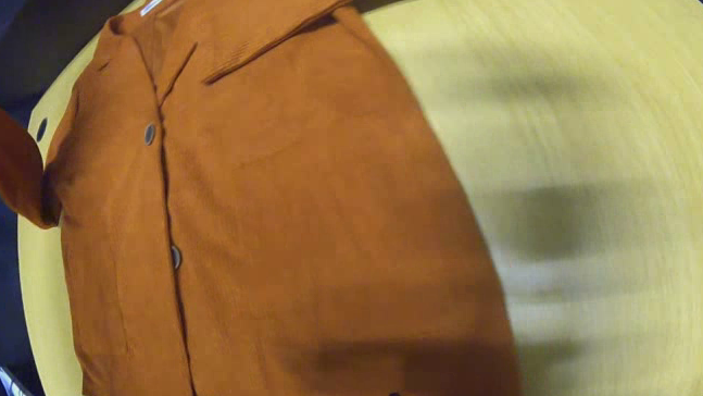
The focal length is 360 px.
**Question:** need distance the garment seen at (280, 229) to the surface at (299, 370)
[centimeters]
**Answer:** 10.3 centimeters

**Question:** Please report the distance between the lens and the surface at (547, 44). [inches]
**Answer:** 7.1 inches

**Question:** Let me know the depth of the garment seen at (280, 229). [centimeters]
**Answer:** 21.7 centimeters

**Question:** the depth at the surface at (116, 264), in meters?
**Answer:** 0.286 meters

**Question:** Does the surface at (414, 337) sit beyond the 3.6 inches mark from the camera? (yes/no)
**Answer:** yes

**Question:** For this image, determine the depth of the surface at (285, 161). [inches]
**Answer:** 8.9 inches

